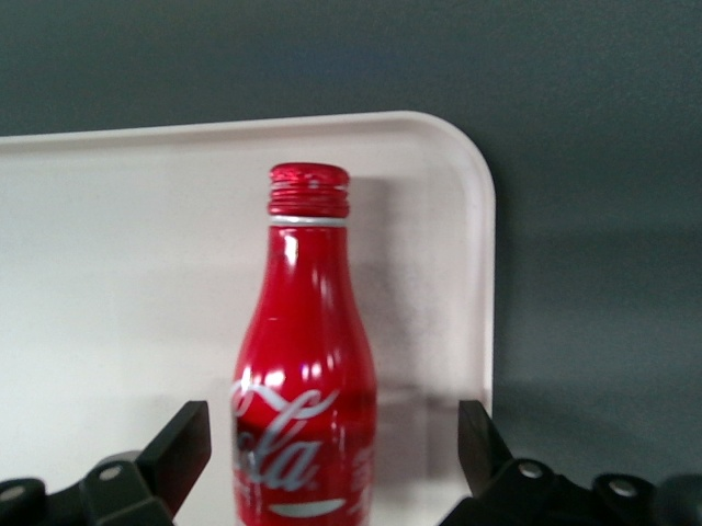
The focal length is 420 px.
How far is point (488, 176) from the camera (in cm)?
16.6
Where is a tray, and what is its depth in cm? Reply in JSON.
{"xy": [110, 219], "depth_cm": 20.1}
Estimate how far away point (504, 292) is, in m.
0.171
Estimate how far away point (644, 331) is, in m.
0.162
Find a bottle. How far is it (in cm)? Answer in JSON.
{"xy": [306, 363], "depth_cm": 14.3}
